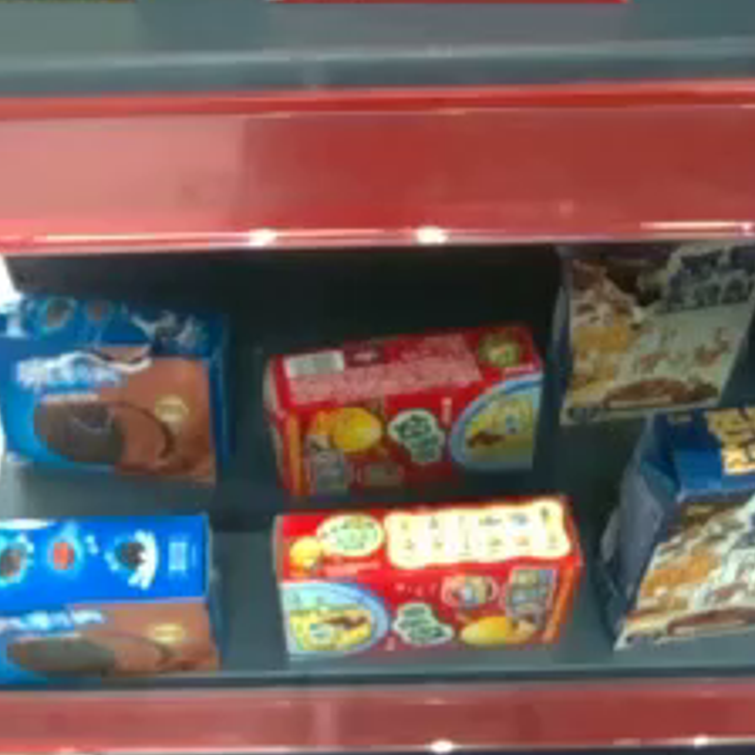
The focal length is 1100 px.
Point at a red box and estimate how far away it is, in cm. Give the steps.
Location: (419, 578)
Endpoints: (280, 588), (579, 568)
Size in the image = sqrt((579 - 280)**2 + (588 - 568)**2) = 300 px
Actual size ~ 15.0 cm
Distance from the camera = focal length * actual size / size in the image = 1100 * 15.0 / 300 = 55.0 cm
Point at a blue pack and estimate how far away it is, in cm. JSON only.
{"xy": [65, 598], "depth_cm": 54.3}
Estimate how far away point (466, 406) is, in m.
0.64
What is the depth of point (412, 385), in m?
0.62
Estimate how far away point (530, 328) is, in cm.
67.3
